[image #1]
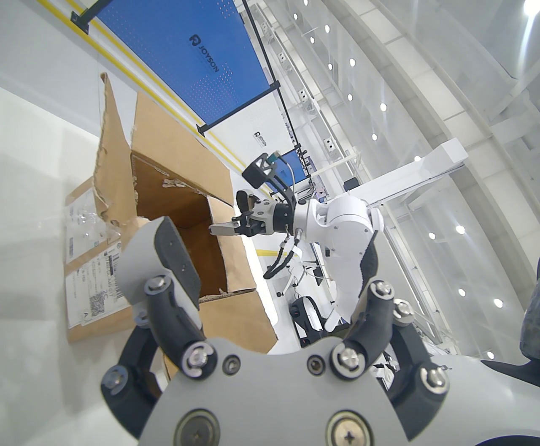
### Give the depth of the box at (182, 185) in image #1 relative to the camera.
41 cm.

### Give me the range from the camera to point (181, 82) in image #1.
194 cm.

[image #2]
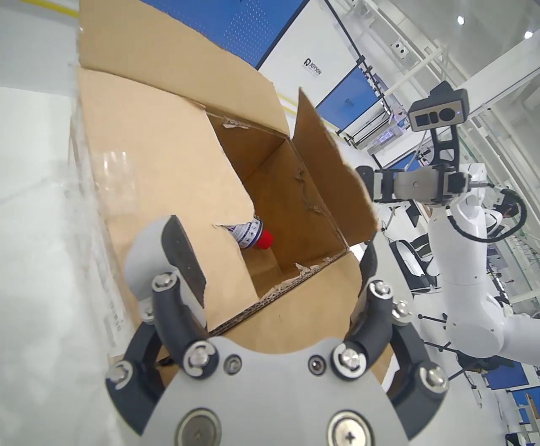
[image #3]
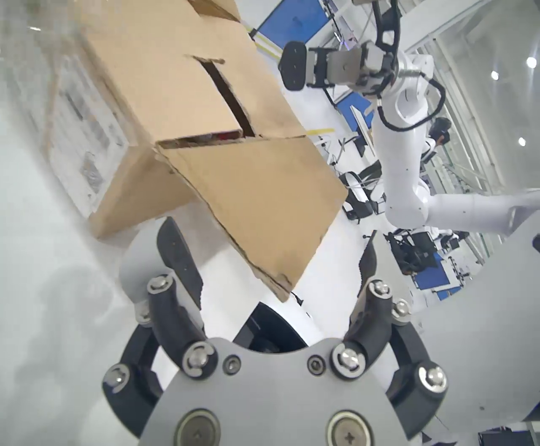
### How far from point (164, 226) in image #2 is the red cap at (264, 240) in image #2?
28 cm.

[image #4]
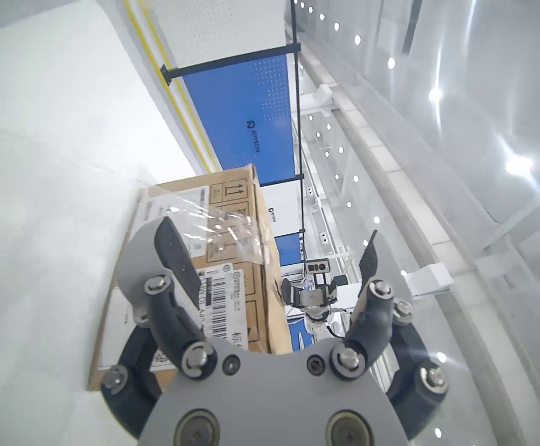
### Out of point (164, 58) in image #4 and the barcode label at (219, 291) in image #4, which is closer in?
The barcode label at (219, 291) in image #4.

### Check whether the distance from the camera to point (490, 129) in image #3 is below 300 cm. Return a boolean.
False

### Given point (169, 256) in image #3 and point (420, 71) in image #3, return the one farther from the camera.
Point (420, 71) in image #3.

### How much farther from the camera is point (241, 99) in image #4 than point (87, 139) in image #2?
177 cm.

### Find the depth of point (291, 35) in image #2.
199 cm.

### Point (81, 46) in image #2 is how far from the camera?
15 cm.

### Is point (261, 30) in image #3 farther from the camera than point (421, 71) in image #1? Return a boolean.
False

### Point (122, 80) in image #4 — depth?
27 cm.

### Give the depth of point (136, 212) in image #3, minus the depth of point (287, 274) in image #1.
-334 cm.

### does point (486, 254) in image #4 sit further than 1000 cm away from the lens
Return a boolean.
False

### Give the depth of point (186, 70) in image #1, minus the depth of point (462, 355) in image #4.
-301 cm.

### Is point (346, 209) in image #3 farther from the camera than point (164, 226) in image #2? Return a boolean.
True

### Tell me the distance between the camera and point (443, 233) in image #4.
570 cm.

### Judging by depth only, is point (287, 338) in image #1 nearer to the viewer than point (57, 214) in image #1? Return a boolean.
False

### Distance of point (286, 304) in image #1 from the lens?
294 cm.

